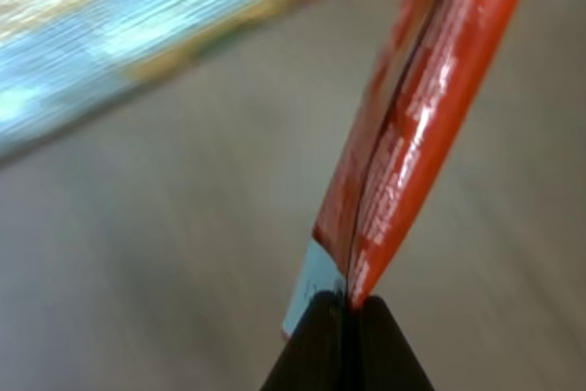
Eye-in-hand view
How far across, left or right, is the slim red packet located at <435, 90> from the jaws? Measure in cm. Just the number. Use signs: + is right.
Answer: 1.2
